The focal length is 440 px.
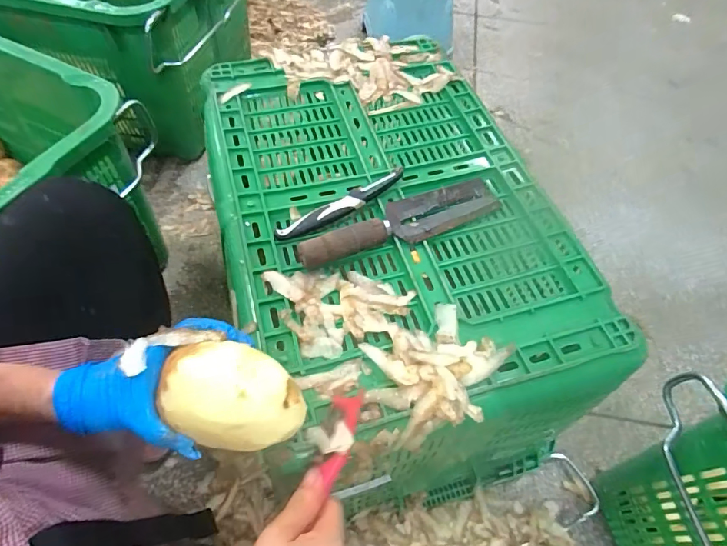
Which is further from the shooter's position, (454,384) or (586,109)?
(586,109)

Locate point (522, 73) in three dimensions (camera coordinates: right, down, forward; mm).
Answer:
(441, -554, 1215)

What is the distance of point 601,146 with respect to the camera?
1074 millimetres

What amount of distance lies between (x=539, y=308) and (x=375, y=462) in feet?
0.726

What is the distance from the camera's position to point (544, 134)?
1099 mm

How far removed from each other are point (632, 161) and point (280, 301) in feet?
3.229

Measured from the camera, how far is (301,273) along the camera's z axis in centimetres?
46.5

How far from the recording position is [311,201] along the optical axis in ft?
1.695

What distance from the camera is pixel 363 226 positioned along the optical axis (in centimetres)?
47.0

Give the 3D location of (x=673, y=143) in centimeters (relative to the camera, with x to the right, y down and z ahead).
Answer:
(75.6, -31.6, 106.6)

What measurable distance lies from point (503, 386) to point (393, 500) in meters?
0.326

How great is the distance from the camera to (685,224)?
927 mm

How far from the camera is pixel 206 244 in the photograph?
35.21 inches

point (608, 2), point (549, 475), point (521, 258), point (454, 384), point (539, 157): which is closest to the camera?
point (454, 384)

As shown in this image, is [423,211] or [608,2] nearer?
[423,211]

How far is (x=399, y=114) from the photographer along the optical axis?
619 mm

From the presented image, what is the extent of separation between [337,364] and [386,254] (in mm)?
140

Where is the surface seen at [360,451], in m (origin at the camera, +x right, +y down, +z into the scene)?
(-0.002, 0.152, 0.372)

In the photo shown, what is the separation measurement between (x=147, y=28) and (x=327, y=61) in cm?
32.5

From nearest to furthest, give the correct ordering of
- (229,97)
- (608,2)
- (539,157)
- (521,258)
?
(521,258)
(229,97)
(539,157)
(608,2)

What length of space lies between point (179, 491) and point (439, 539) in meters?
0.389

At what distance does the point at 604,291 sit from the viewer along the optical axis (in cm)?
45.3

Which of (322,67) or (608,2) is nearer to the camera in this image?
(322,67)
